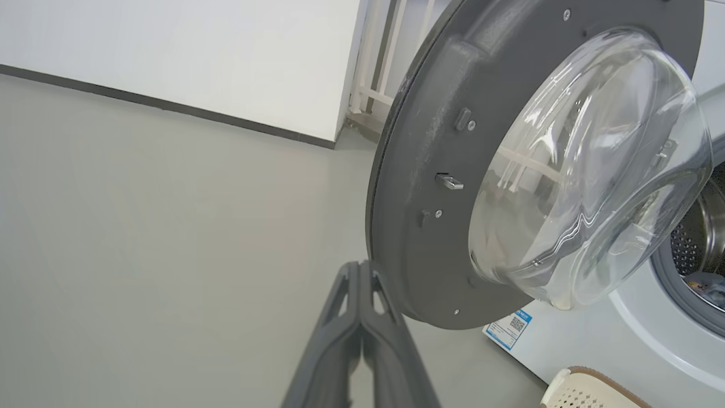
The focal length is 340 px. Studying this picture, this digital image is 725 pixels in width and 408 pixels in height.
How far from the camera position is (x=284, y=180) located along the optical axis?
117.6 cm

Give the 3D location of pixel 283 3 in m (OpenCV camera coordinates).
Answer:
(-0.319, -0.809, 1.343)

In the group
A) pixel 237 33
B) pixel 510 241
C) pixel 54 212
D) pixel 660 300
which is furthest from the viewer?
pixel 237 33

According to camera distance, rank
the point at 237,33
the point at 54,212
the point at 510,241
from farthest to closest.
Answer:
the point at 237,33 → the point at 54,212 → the point at 510,241

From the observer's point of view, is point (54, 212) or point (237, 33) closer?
point (54, 212)

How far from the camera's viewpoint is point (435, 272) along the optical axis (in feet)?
1.021

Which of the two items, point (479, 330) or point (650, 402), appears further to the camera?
point (479, 330)

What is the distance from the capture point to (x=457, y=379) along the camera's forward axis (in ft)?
2.022

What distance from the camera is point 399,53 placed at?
1.571m

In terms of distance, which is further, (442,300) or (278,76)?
(278,76)

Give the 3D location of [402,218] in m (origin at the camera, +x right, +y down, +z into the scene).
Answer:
(0.031, 0.012, 0.257)

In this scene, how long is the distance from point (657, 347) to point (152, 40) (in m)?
1.881

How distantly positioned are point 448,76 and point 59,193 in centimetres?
99.4

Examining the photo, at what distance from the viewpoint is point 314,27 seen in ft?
4.516

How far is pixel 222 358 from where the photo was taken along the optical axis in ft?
1.773

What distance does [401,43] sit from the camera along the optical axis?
1.549 meters

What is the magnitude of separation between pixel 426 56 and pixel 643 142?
20.4 cm

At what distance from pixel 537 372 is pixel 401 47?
1.421 m

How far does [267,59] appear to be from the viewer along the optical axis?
1.437 m

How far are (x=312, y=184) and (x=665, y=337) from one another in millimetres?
1012

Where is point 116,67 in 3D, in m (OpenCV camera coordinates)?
(-1.083, -0.602, 1.446)

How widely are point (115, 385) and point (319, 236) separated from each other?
1.795 feet

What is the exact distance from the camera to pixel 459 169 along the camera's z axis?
0.835 ft
